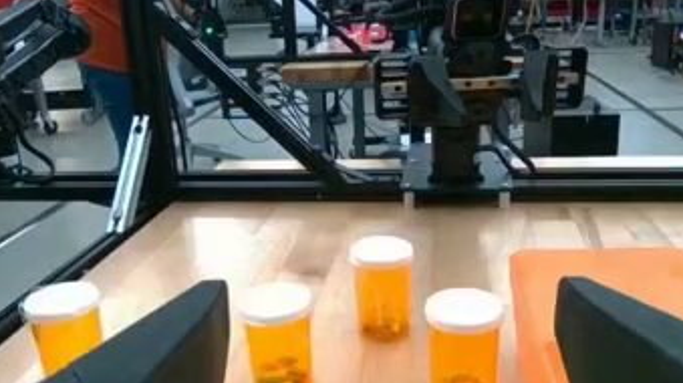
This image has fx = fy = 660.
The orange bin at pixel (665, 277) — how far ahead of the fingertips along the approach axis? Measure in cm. around 30.0 centimetres
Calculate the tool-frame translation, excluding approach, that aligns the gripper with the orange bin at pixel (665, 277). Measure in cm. 20.7 centimetres to the right, 14.9 centimetres down
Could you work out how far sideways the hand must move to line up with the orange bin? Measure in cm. 20.7 centimetres to the right
